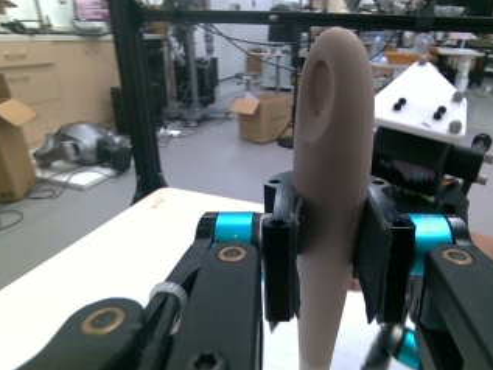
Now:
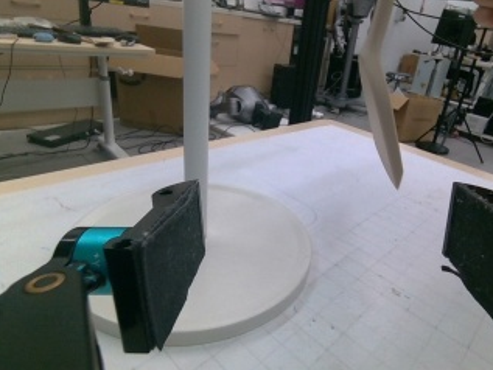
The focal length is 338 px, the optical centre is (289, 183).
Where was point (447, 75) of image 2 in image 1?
[291, 65]
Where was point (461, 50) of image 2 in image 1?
[295, 45]
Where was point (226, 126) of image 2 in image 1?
[67, 175]
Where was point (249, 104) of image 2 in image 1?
[89, 144]
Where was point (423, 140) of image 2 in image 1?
[284, 137]
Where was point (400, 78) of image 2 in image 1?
[249, 78]
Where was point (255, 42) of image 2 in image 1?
[79, 68]
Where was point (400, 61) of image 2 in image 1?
[245, 60]
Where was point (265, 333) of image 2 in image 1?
out of view
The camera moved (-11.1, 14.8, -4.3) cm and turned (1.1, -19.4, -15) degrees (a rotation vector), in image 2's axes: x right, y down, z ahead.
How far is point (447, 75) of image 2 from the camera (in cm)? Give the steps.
Same point in image 1: (291, 65)
Lens distortion: small
Corrected for the turn = (291, 65) rotated by (-1.1, 19.4, 15) degrees = (442, 84)
Parallax in y = 84 − 75 = 9 px, too small to triangulate
Depth by eye ≈ 342.2 cm
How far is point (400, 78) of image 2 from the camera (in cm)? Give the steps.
Same point in image 1: (249, 78)
Lens distortion: small
Corrected for the turn = (249, 78) rotated by (-1.1, 19.4, 15) degrees = (392, 90)
Parallax in y = 90 − 78 = 12 px
Pixels from centre = 90 − 183 = -93 px
Depth = (focal length × move down − pixels from centre × move ahead) / parallax = (338 × 14.8 − (-93) × (-4.3)) / 12 = (5002.4 − 399.9) / 12 = 4602.5 / 12 = 383.5 cm
